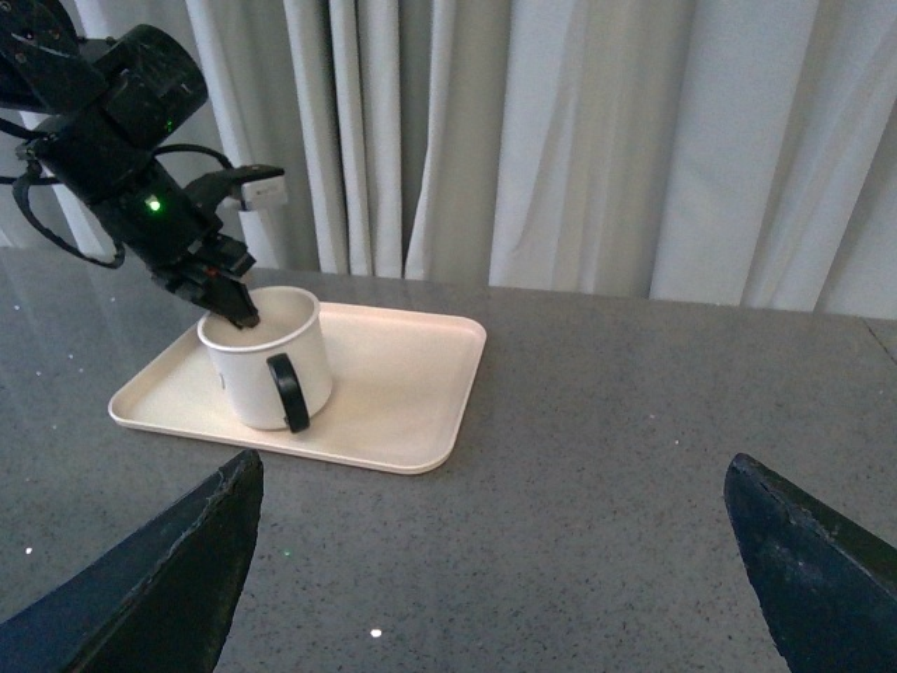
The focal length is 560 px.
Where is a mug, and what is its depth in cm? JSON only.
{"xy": [272, 365], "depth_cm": 41.2}
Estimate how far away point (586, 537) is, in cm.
37.4
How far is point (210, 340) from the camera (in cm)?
43.3
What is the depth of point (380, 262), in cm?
71.6
